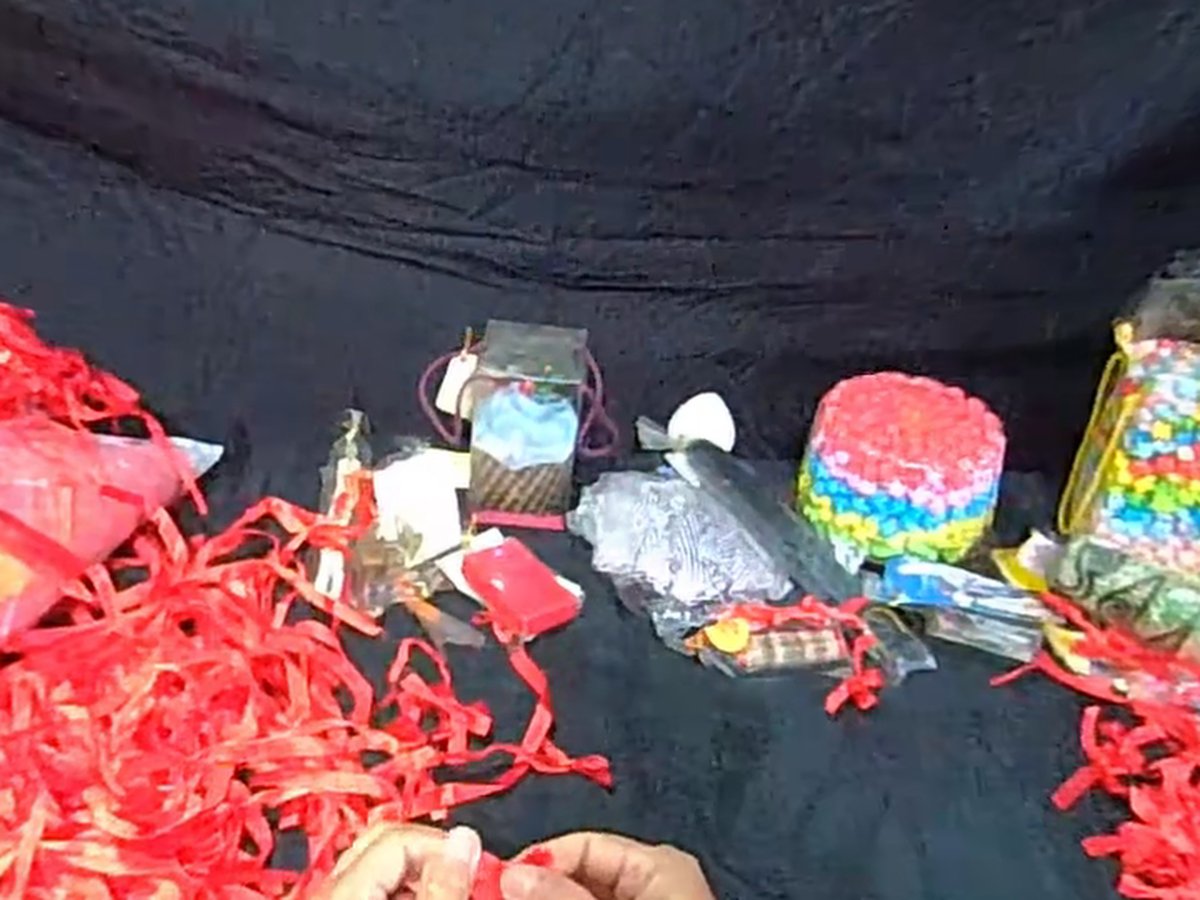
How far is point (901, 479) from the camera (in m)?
0.67
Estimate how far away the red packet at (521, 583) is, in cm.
63.4
